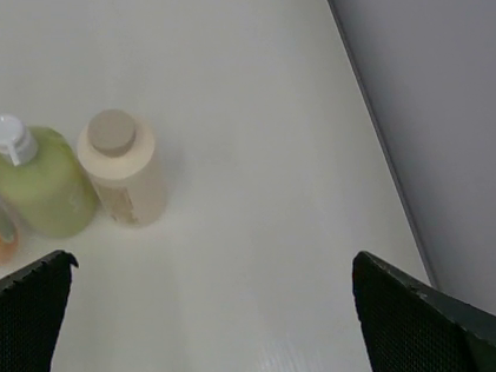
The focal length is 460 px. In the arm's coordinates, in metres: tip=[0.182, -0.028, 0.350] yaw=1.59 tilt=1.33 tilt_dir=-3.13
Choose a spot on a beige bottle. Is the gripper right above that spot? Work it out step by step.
Beige bottle: pixel (120, 166)
Spot straight below the gripper: (203, 365)
Gap right in the picture ≈ -0.073 m
Gap up in the picture ≈ 0.145 m
Picture right, in the arm's axes = (cos(yaw), sin(yaw)) = (cos(1.59), sin(1.59)) = (-0.019, 1.000)
Picture up, in the arm's axes = (-sin(yaw), cos(yaw)) = (-1.000, -0.019)
Move = gap right × picture right + gap up × picture up = -0.073 × (-0.019, 1.000) + 0.145 × (-1.000, -0.019) = (-0.144, -0.076) m
Goal = tip + move = (0.182, -0.028) + (-0.144, -0.076) = (0.038, -0.104) m
Distance to move = √((-0.144)² + (-0.076)²) = 0.163 m
Lined up (within 0.02 m)? 0.163 ≥ 0.02, so no
